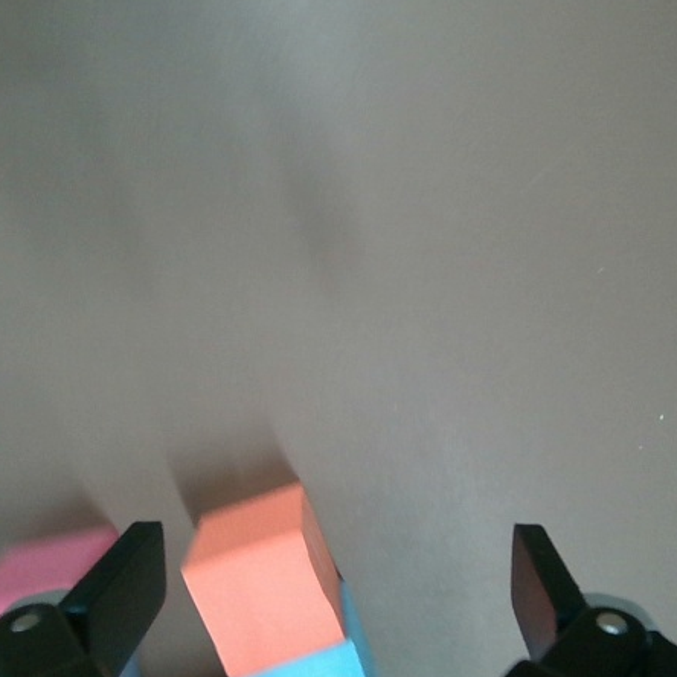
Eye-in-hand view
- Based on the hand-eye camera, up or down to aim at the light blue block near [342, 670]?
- down
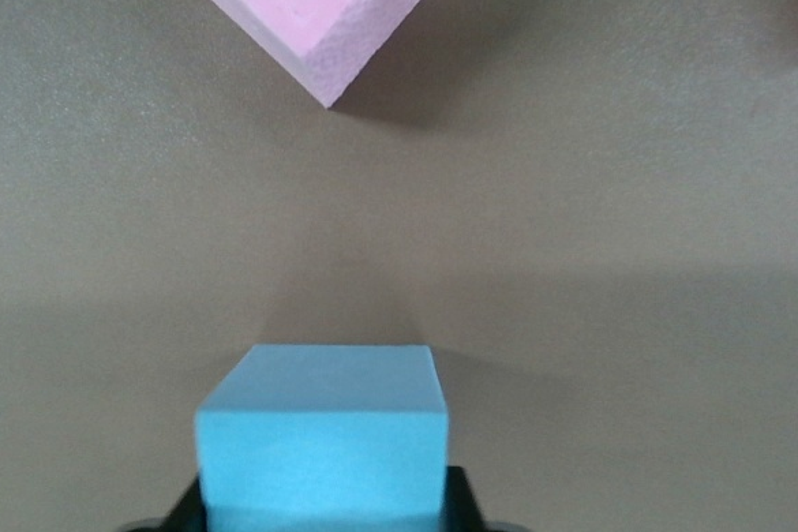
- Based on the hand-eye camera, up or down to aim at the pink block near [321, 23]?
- up
